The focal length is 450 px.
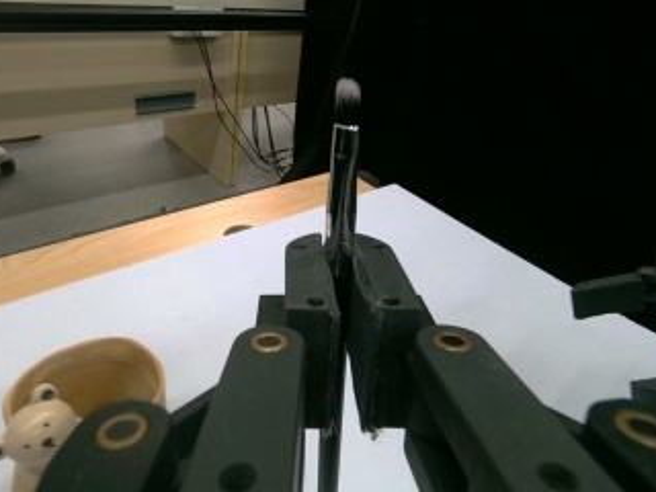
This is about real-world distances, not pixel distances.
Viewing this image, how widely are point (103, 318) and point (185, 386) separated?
10.0 centimetres

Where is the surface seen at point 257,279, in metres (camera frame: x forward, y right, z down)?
(0.433, -0.070, 0.033)

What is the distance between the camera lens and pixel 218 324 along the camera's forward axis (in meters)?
0.375

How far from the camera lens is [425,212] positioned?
0.603 m

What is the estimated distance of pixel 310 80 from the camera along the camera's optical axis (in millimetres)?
1442

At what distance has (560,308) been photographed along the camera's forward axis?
47.9 cm

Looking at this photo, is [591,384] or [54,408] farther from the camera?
[591,384]

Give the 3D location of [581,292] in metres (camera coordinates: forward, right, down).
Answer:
(0.308, 0.167, 0.031)

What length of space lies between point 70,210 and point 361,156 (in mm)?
1044

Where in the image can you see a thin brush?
(343,175)

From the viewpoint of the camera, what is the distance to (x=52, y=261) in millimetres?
428

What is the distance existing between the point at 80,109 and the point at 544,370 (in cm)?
137.8

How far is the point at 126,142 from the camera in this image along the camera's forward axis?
197.8 cm

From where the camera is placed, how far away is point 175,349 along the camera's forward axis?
1.133ft

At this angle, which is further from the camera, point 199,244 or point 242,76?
point 242,76

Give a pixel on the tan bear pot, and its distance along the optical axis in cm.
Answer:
(85, 394), 24.8 cm

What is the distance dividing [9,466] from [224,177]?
1624 millimetres

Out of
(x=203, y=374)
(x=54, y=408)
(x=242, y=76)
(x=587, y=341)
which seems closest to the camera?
(x=54, y=408)

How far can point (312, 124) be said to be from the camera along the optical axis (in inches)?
60.45
